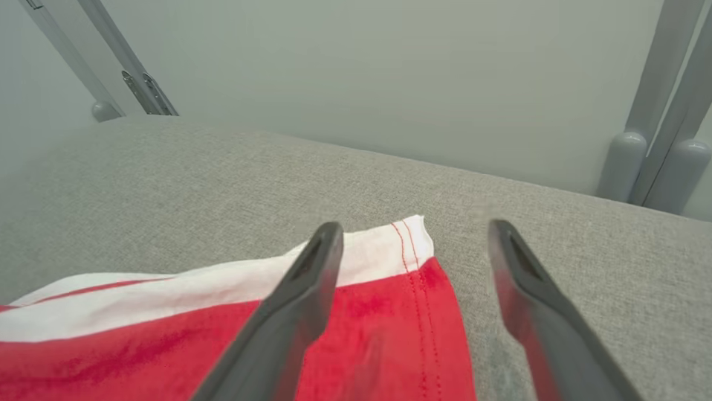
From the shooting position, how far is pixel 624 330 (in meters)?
0.144

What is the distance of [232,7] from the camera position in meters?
0.600

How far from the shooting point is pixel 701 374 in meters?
0.124

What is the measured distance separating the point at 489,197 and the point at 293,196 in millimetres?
134

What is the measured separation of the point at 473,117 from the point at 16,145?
0.796 metres

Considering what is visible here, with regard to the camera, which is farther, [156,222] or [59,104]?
[59,104]

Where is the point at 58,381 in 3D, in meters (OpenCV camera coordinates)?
(-0.122, 0.074, 0.160)

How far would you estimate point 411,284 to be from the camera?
0.169 m

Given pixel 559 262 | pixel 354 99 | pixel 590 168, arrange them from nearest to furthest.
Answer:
pixel 559 262 < pixel 590 168 < pixel 354 99

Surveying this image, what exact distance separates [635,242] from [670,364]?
0.071 meters

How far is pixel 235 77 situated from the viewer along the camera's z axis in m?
0.718

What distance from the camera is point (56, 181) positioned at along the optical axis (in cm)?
35.9

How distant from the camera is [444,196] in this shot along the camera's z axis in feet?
0.776

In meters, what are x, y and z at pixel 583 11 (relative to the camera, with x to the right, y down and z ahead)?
(0.234, -0.196, 0.349)

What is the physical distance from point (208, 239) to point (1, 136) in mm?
692

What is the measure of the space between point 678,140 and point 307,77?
529 millimetres

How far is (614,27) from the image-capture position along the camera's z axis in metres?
0.343

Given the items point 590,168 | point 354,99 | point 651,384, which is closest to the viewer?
point 651,384

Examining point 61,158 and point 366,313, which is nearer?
point 366,313

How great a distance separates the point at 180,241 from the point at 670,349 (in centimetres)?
27.0

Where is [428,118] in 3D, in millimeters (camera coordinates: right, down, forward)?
(110, -124, 547)

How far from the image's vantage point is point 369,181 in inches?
10.44

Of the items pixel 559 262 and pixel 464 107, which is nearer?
pixel 559 262
